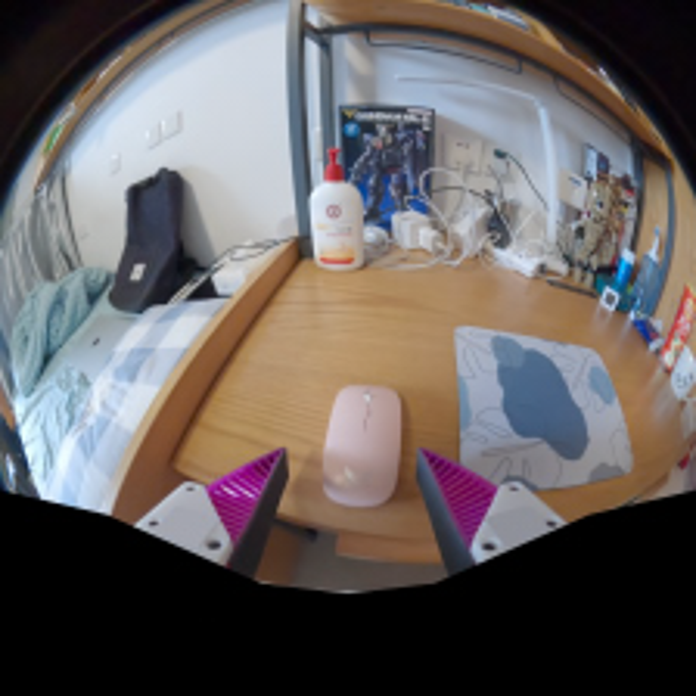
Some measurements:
How far apart are the spot at pixel 172,253 and the spot at pixel 240,365 in real space, point to point? about 58.7 centimetres
Need the closer of the spot at pixel 240,365 and the spot at pixel 470,529 to the camera. the spot at pixel 470,529
Out of the spot at pixel 349,138 and the spot at pixel 200,287, which one is the farther away? the spot at pixel 200,287
What's the depth of the spot at pixel 542,234 in this frame? about 51.9 centimetres
For this photo, is the spot at pixel 439,309 or the spot at pixel 172,253 closer to the camera? the spot at pixel 439,309
Say how far the spot at pixel 470,529 is from the spot at pixel 439,309. about 32.9 centimetres
